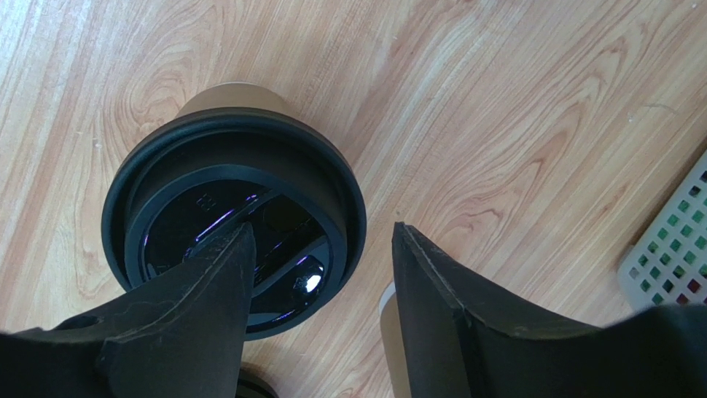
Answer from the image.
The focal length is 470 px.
Input: Is the surface at (186, 186) less than 10 inches away from where the picture was taken? Return a boolean.
Output: True
Input: Is the surface at (631, 118) less than 8 inches away from where the picture was taken? Return a boolean.
Output: False
Input: Is the surface at (667, 221) less than 30 inches away from where the picture was taken? Return a boolean.
Output: True
Input: Is the surface at (143, 12) less than 4 inches away from where the picture was taken? Return a boolean.
Output: False
Input: Is the surface at (528, 49) less than 6 inches away from where the picture was taken? Return a boolean.
Output: False
Input: Is the surface at (100, 262) less than 5 inches away from where the picture was taken? Return a boolean.
Output: False
Input: Distance of the surface at (529, 334) from the lens?
Output: ~2.5 inches
